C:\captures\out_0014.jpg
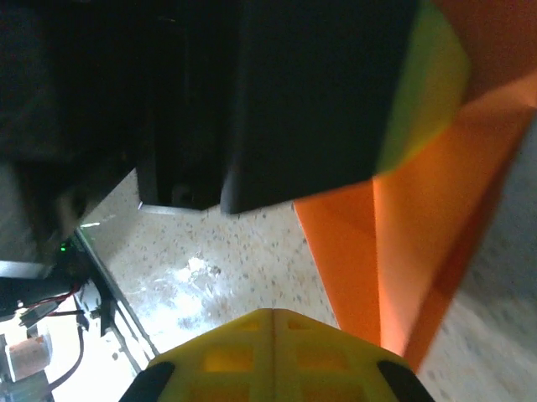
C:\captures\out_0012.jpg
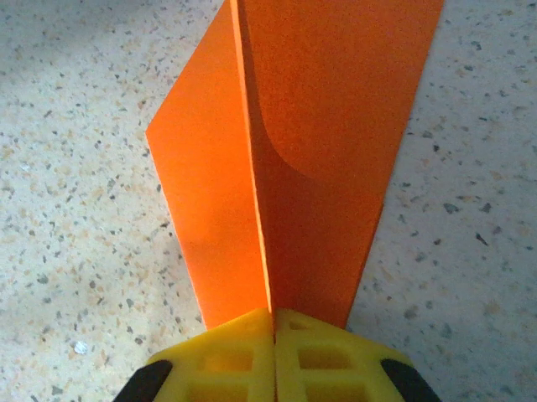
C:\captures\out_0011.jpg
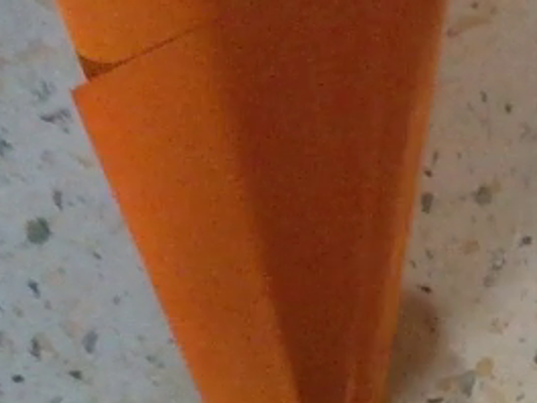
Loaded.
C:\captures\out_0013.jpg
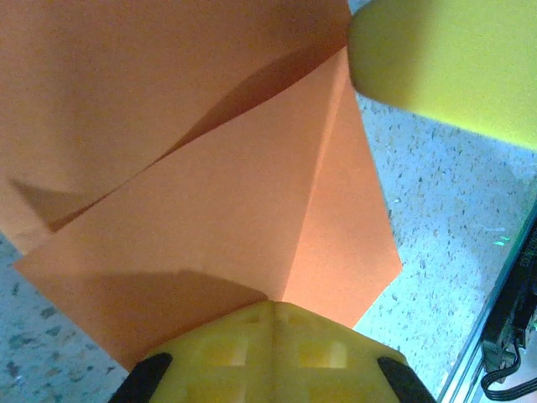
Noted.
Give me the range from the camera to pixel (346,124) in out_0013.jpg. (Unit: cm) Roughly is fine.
10cm.
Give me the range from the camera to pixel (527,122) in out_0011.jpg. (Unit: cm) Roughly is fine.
9cm.
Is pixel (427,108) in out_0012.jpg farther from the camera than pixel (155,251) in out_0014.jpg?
No.
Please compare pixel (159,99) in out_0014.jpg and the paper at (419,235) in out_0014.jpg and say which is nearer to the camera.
Pixel (159,99) in out_0014.jpg.
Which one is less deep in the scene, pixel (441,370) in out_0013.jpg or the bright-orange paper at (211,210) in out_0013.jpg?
The bright-orange paper at (211,210) in out_0013.jpg.
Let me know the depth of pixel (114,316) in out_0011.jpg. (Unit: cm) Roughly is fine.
11cm.
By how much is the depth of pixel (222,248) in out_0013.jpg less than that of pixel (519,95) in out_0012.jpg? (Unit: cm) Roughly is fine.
3cm.
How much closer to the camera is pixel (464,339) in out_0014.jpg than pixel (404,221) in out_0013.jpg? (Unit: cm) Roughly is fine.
4cm.
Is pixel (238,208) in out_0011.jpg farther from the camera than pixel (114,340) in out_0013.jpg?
Yes.
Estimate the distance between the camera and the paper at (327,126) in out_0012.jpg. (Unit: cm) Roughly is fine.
12cm.
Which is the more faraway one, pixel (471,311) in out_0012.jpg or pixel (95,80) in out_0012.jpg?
Pixel (95,80) in out_0012.jpg.
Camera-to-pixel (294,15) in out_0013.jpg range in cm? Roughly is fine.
8cm.
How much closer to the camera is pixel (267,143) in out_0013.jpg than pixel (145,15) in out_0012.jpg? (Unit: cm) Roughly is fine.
8cm.
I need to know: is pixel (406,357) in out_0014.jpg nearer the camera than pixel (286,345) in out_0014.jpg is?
No.
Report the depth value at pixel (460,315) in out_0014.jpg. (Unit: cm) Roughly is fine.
10cm.
